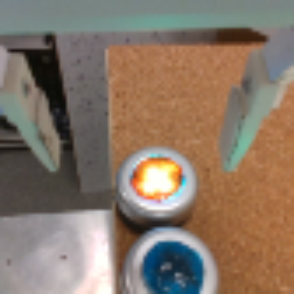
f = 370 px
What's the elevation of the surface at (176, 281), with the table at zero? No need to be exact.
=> ~45 mm
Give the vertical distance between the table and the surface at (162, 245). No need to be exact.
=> ~42 mm
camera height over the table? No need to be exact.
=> ~295 mm
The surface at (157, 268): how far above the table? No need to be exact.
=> ~44 mm
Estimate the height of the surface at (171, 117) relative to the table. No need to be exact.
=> ~0 mm
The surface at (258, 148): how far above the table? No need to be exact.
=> ~0 mm
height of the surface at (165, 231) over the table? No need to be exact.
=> ~39 mm
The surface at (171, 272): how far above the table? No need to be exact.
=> ~45 mm
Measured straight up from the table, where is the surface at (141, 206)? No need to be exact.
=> ~37 mm
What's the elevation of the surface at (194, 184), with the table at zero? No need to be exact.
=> ~36 mm
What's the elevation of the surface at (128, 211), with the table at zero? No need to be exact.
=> ~26 mm
